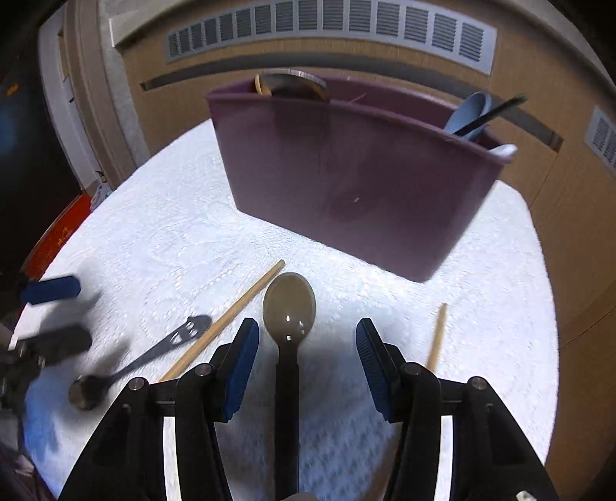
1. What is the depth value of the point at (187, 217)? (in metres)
Roughly 0.20m.
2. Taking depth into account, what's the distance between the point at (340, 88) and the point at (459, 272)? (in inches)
Roughly 7in.
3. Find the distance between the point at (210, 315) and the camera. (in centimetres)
Roughly 14cm.
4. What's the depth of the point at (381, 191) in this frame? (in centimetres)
Roughly 12cm.
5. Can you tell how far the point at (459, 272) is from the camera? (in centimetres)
Roughly 16cm.
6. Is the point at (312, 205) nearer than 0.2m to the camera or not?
Yes.
